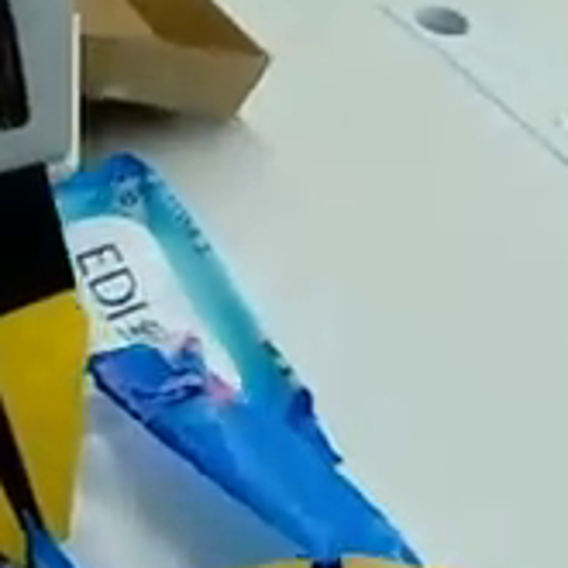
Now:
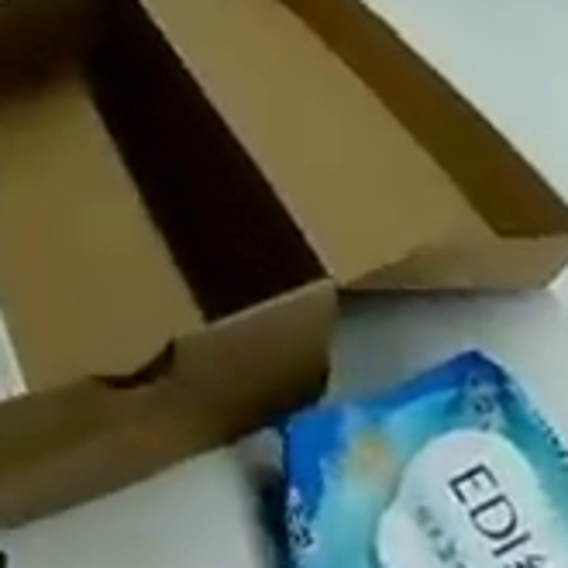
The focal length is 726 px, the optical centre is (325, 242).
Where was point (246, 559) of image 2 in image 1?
out of view
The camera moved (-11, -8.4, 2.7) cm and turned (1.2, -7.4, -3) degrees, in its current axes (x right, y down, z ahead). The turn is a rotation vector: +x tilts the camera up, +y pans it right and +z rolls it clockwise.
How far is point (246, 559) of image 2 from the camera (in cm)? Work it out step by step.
Same point in image 1: out of view, so can't triangulate
Estimated depth ≈ 27.2 cm
